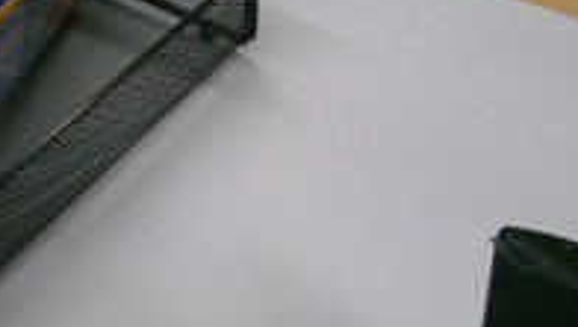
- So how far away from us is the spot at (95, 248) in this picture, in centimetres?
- Approximately 28.7 cm
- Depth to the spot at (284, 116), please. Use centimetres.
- Approximately 34.8 cm
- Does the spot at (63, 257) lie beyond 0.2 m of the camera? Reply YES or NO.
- YES
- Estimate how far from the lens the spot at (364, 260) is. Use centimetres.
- Approximately 29.2 cm
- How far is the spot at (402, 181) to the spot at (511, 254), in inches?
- Approximately 8.9 in
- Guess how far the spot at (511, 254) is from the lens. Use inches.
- Approximately 3.8 in
